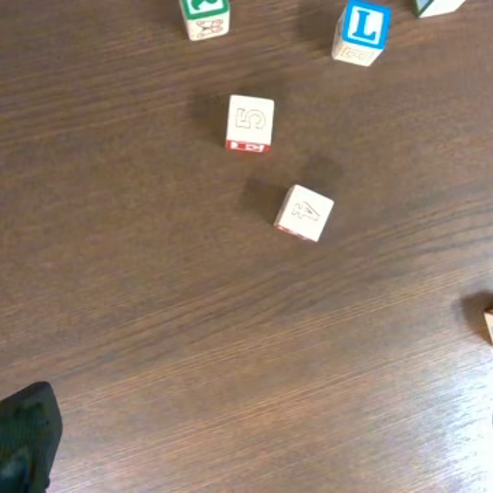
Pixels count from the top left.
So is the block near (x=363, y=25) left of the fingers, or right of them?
right
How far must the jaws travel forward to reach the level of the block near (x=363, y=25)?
around 0.273m
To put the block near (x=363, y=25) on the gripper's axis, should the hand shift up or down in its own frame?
up
